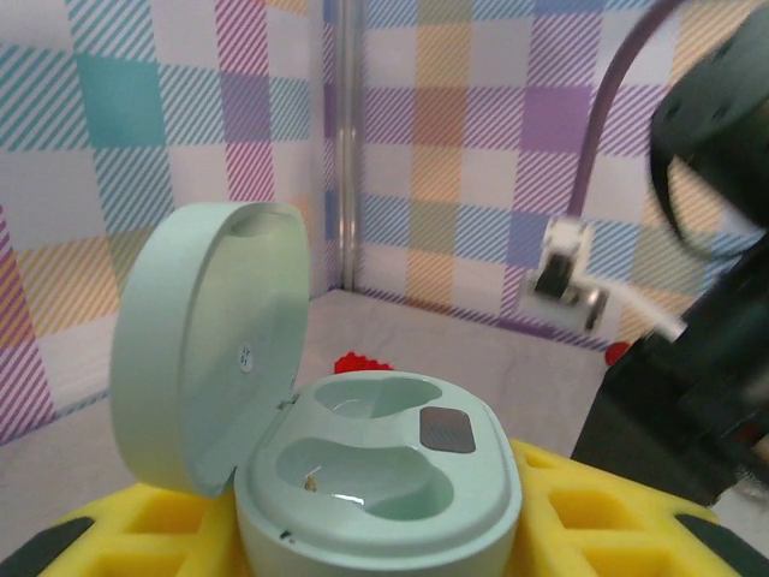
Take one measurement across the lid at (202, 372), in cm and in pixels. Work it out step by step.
Real size ≈ 3.7 cm
Edge pixels: (182, 489), (232, 203)
Size in pixels = √((232 − 182)² + (489 − 203)²) = 290 px
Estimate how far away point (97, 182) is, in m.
0.485
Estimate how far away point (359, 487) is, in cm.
6.7
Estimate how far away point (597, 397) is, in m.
0.213
